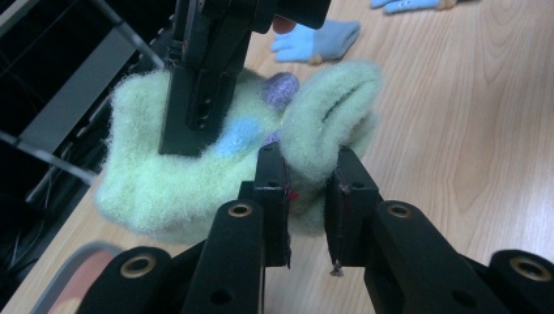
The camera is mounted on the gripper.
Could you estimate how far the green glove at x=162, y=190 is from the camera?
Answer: Around 113 millimetres.
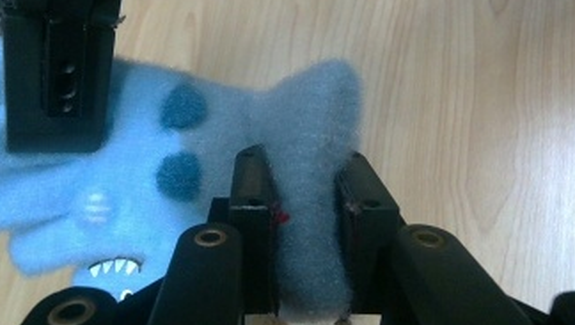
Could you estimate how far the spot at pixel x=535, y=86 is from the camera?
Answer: Around 215 millimetres.
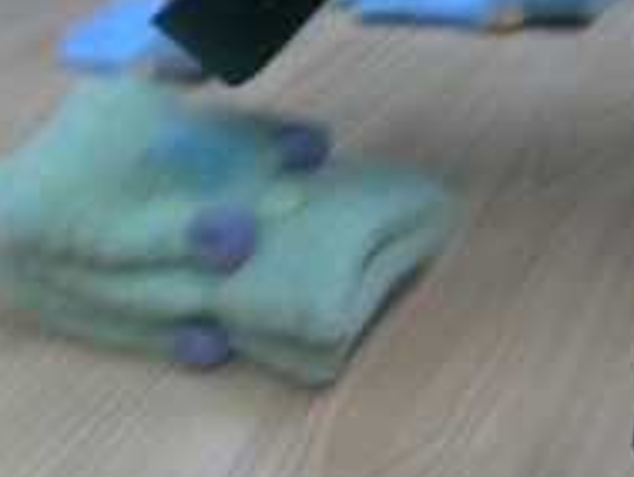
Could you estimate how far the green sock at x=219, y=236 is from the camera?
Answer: Around 179 millimetres.
